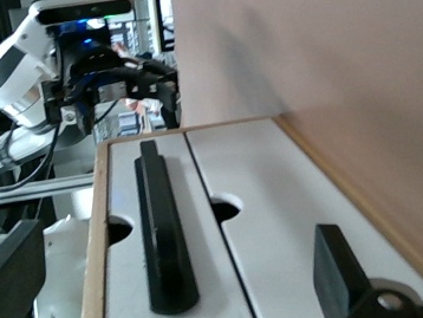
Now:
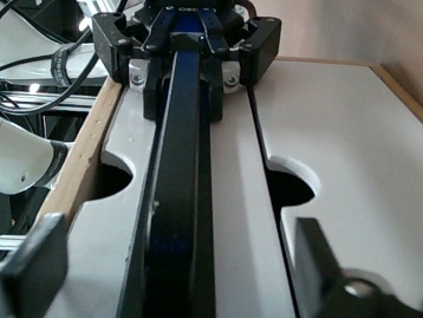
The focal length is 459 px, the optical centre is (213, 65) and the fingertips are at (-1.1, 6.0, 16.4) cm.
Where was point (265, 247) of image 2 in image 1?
[216, 248]
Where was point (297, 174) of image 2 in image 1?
[229, 202]
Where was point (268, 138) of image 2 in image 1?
[209, 185]
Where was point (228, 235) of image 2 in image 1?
[195, 246]
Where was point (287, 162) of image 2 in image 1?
[222, 196]
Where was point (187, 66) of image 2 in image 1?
[149, 148]
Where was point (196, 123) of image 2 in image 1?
[165, 182]
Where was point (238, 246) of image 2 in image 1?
[201, 250]
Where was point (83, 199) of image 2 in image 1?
[108, 246]
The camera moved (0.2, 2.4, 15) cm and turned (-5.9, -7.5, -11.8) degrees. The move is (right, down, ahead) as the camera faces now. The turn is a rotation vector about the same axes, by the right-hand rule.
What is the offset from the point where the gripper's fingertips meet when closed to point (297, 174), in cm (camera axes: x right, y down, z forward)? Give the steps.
In image 1: (229, 202)
Lens distortion: small
Without the rotation = (229, 202) rotated by (5.9, 7.5, 11.8) degrees = (265, 160)
Parallax in x = 265 - 297 = -32 px
Pixels from centre = 265 - 213 = 52 px
Depth = (focal length × move right - pixels from centre × move ahead) / parallax = (459 × 0.2 - 52 × 15) / (-32) = (91.8 - 780) / (-32) = -688.2 / (-32) = 21.5 cm
Right of the camera = (x - centre x) × depth / focal length = (297 - 213) × 21.5 / 459 = 3.9 cm
Down from the camera = (y - centre y) × depth / focal length = (174 - 65) × 21.5 / 459 = 5.1 cm
From the fingertips = (right, down, depth) - fingertips = (3.9, 5.1, 21.5) - (-1.1, 6.0, 16.4) = (5.0, -0.9, 5.1) cm
Between the fingers? no
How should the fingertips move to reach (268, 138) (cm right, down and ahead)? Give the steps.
In image 1: (209, 185)
Lens distortion: small
Without the rotation = (209, 185) rotated by (5.9, 7.5, 11.8) degrees = (249, 139)
Parallax in x = 249 - 268 = -19 px
Pixels from centre = 249 - 213 = 36 px
Depth = (focal length × move right - pixels from centre × move ahead) / parallax = (459 × 0.2 - 36 × 15) / (-19) = (91.8 - 540) / (-19) = -448.2 / (-19) = 23.6 cm
Right of the camera = (x - centre x) × depth / focal length = (268 - 213) × 23.6 / 459 = 2.8 cm
Down from the camera = (y - centre y) × depth / focal length = (138 - 65) × 23.6 / 459 = 3.8 cm
From the fingertips = (right, down, depth) - fingertips = (2.8, 3.8, 23.6) - (-1.1, 6.0, 16.4) = (3.9, -2.2, 7.2) cm
Between the fingers? no
